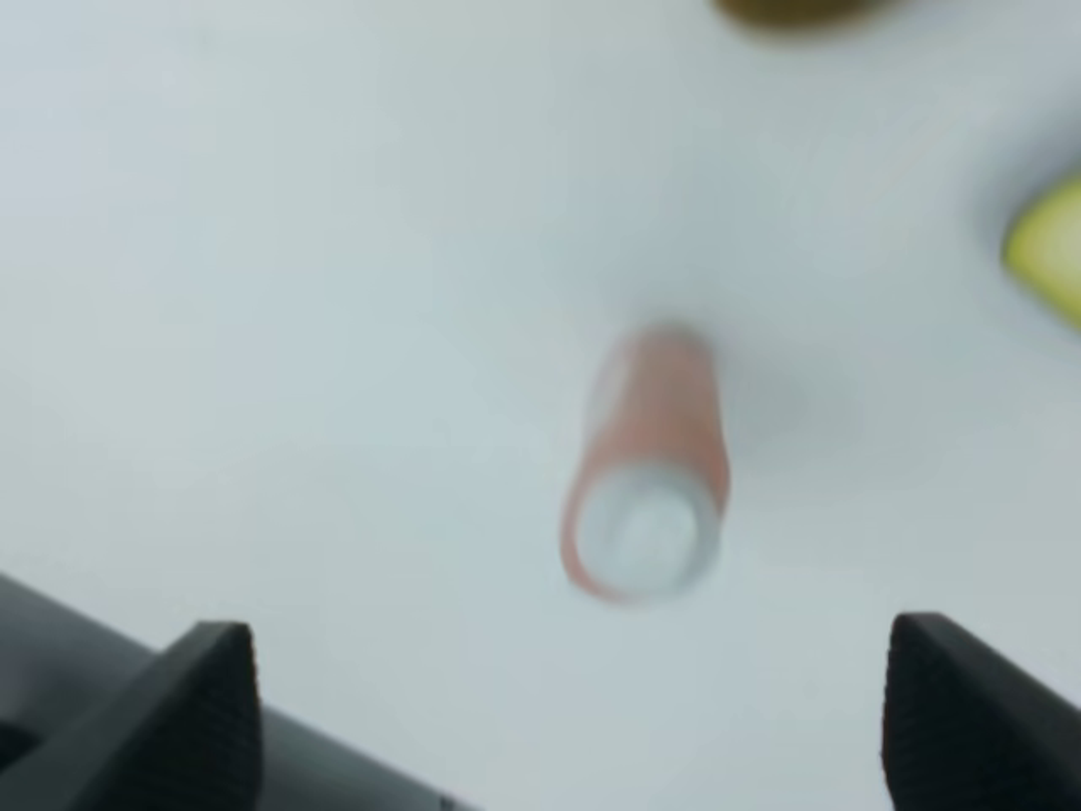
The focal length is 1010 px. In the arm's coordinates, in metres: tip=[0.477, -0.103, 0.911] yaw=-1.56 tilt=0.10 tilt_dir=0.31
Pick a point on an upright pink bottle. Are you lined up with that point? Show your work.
Upright pink bottle: pixel (649, 465)
Going straight down, the gripper lands at: (570, 335)
Gap right in the image ~ 0.015 m
Gap up in the image ~ -0.002 m
Image right, in the arm's axes = (cos(yaw), sin(yaw)) = (cos(-1.56), sin(-1.56)) = (0.011, -1.000)
Image up, in the arm's axes = (-sin(yaw), cos(yaw)) = (1.000, 0.011)
Move = gap right * image right + gap up * image up = 0.015 * (0.011, -1.000) + (-0.002) * (1.000, 0.011) = (-0.002, -0.015) m
Goal = tip + move = (0.477, -0.103) + (-0.002, -0.015) = (0.475, -0.118) m
Length of the move = sqrt((-0.002)**2 + (-0.015)**2) = 0.015 m
Lined up (within 0.02 m)? 0.015 < 0.02, so yes
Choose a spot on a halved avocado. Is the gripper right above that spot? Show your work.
Halved avocado: pixel (1054, 247)
Going straight down, the gripper lands at: (570, 335)
Gap right in the image ~ 0.119 m
Gap up in the image ~ 0.028 m
Image right, in the arm's axes = (cos(yaw), sin(yaw)) = (cos(-1.56), sin(-1.56)) = (0.011, -1.000)
Image up, in the arm's axes = (-sin(yaw), cos(yaw)) = (1.000, 0.011)
Move = gap right * image right + gap up * image up = 0.119 * (0.011, -1.000) + 0.028 * (1.000, 0.011) = (0.029, -0.119) m
Goal = tip + move = (0.477, -0.103) + (0.029, -0.119) = (0.506, -0.222) m
Length of the move = sqrt(0.029**2 + (-0.119)**2) = 0.122 m
Lined up (within 0.02 m)? 0.122 >= 0.02, so no
